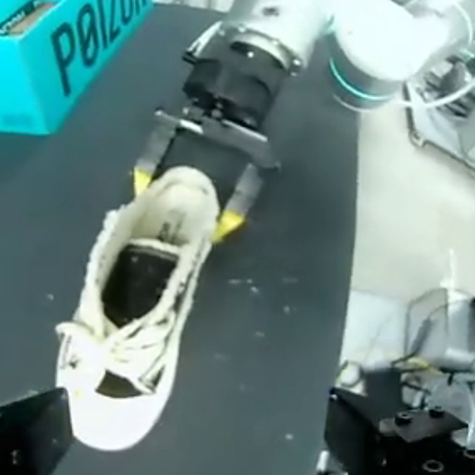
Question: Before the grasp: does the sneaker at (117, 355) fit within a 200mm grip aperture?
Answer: Yes.

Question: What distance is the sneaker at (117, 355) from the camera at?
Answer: 238mm.

